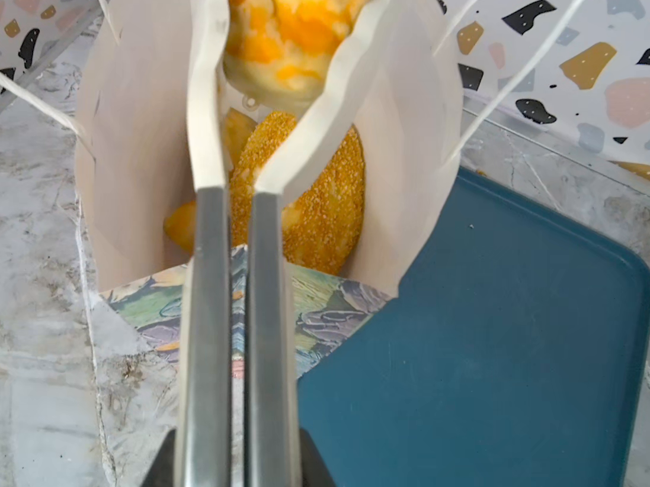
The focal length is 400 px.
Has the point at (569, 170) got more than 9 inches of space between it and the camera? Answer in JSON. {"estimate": true}
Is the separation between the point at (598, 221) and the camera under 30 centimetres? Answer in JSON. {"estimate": false}
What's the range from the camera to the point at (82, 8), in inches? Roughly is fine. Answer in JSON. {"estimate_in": 22}
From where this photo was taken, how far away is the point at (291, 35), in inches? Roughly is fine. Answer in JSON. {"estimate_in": 4}
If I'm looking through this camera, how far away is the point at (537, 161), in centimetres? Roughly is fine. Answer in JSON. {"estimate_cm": 54}
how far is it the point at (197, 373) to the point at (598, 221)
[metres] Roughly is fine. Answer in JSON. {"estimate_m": 0.55}
